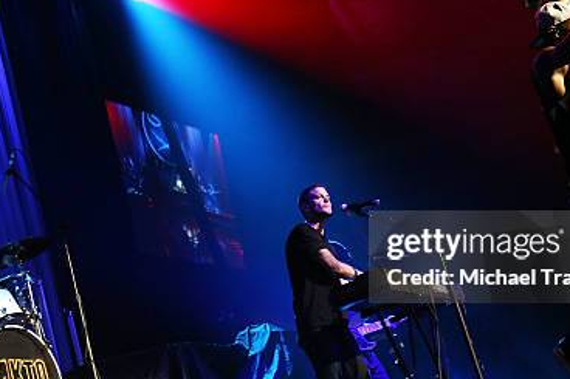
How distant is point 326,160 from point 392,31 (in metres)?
1.67

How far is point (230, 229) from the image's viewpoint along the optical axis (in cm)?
1032

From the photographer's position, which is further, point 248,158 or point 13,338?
point 248,158

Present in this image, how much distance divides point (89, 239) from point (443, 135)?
3.71 m

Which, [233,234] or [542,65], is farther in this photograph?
[233,234]

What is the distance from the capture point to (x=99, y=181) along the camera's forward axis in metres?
9.06

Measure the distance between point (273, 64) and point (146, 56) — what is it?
4.53 ft

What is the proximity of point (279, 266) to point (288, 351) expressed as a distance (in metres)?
2.96

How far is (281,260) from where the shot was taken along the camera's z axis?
10.7 meters

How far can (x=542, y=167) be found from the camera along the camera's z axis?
9331 millimetres

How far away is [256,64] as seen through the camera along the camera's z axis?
10806 mm

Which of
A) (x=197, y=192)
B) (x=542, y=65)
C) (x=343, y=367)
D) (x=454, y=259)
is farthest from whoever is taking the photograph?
(x=197, y=192)

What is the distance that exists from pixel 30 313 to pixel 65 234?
0.67 metres

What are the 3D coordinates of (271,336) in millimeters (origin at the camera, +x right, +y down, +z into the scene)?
(-103, 1149, 7776)

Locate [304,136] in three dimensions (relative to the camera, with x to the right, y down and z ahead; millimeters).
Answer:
(214, -581, 10892)

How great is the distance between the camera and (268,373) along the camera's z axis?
768cm

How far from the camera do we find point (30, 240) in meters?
5.90

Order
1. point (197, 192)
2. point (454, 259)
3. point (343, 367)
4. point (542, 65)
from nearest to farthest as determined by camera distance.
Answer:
point (542, 65)
point (343, 367)
point (454, 259)
point (197, 192)

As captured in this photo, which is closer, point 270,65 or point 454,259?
point 454,259

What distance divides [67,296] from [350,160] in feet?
11.9

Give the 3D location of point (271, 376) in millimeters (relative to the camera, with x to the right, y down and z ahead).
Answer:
(-101, 1436, 7643)

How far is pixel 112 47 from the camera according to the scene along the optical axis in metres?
10.1

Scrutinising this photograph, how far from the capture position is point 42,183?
856 cm
